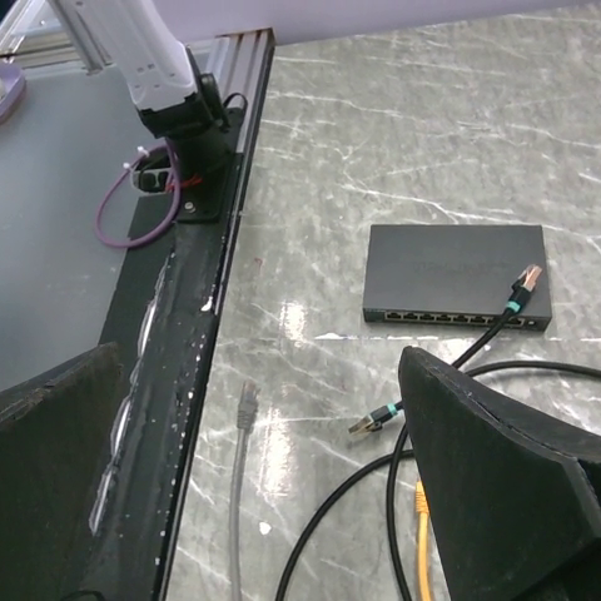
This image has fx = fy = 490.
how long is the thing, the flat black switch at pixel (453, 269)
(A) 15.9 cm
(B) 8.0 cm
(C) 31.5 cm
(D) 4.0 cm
A

